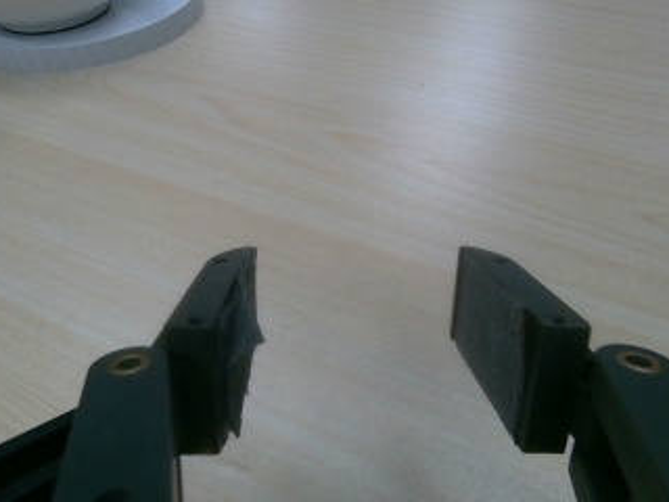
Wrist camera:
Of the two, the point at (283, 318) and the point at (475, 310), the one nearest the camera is the point at (475, 310).
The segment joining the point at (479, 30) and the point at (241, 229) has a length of 22.0 centimetres.
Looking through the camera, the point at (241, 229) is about 19.3 centimetres away.
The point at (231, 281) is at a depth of 8.6 centimetres.
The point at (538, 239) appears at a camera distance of 18.9 centimetres.
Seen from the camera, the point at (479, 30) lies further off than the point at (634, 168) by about 8.5 centimetres.
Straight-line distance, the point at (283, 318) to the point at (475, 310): 8.7 centimetres.
